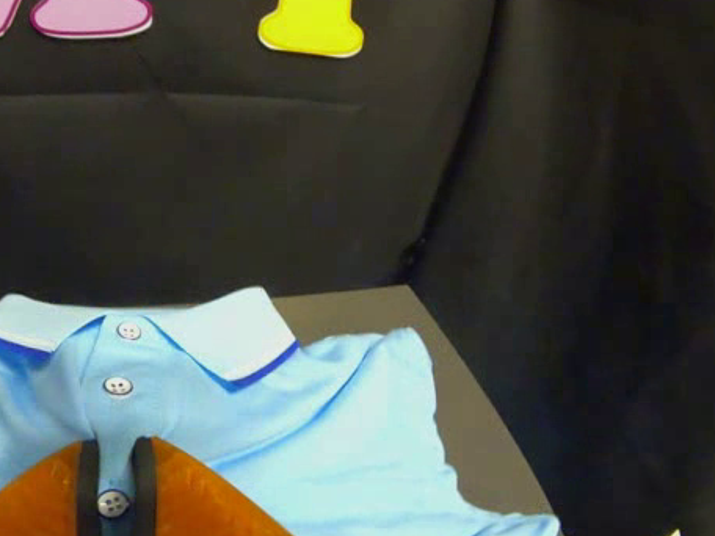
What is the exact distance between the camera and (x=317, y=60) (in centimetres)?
66.5

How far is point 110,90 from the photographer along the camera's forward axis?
54.9cm

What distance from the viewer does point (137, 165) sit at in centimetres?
62.9

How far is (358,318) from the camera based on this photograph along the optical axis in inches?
14.88

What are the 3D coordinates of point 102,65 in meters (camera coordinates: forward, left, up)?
(0.524, 0.290, 0.290)

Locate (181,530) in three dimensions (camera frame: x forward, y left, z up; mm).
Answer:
(94, 31, -66)

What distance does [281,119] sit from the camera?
698 mm

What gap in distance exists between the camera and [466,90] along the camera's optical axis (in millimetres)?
808

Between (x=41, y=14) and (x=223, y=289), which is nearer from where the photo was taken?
(x=41, y=14)

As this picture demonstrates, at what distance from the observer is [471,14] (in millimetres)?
725

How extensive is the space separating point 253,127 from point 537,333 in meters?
0.584

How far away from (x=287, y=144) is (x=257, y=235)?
6.90 inches

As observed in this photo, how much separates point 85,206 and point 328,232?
40.3 centimetres

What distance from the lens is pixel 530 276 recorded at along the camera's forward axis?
821 mm

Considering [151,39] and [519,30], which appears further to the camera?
[519,30]

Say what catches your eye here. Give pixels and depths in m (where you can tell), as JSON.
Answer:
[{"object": "light blue polo shirt", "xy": [331, 436]}, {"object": "table", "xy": [472, 436], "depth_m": 0.312}]

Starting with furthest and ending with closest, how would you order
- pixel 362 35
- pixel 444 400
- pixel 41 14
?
pixel 362 35, pixel 41 14, pixel 444 400

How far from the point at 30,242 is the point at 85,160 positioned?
6.42 inches
